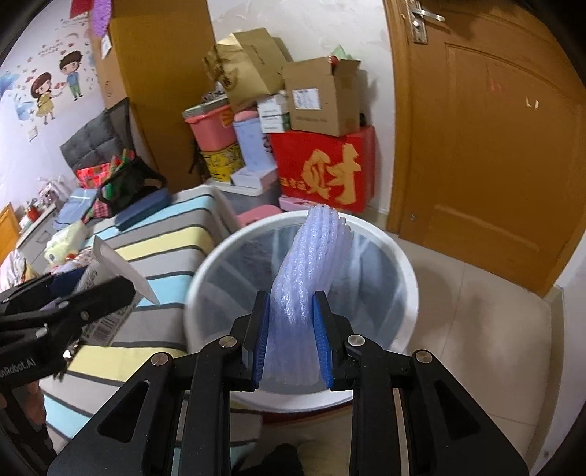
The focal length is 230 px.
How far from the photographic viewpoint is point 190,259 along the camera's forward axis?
27.9cm

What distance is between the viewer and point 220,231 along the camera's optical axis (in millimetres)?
392

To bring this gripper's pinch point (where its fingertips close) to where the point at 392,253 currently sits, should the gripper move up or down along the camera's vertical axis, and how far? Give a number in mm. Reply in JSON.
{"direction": "up", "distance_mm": 26}

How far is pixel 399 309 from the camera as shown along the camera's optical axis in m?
0.19

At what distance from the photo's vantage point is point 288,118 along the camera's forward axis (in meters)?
0.75

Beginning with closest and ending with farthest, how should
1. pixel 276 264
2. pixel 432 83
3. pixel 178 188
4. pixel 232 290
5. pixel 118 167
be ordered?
1. pixel 232 290
2. pixel 276 264
3. pixel 432 83
4. pixel 118 167
5. pixel 178 188

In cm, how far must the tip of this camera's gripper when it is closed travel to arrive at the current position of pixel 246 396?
8.6

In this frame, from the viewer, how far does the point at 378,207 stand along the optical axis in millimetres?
922

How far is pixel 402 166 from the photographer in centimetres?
70.9

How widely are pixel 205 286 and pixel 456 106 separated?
0.78 meters

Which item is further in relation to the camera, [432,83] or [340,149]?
[340,149]

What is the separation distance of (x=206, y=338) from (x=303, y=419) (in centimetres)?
24.4

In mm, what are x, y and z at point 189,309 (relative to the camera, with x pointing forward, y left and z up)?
(209, 101, -68)

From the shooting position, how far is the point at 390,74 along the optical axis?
53.3 cm

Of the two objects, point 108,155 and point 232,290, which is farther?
point 108,155

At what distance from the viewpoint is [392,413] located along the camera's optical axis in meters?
0.04

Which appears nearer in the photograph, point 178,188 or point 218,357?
point 218,357

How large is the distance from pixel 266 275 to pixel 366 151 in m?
0.59

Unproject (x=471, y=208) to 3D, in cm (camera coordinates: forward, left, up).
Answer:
(60.0, -65.6, 12.5)

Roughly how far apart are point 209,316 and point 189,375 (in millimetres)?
177

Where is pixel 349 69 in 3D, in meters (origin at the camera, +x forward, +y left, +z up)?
(0.513, -0.186, 0.525)

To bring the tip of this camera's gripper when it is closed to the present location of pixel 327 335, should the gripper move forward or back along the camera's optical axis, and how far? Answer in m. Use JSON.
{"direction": "back", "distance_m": 0.050}

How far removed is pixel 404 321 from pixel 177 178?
3.838 ft

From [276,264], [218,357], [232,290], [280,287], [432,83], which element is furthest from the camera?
[432,83]

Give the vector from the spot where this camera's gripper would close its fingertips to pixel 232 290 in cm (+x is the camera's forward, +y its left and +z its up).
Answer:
(15.6, 7.4, -2.5)

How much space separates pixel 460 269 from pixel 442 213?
25.3 centimetres

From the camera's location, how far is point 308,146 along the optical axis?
76.2 centimetres
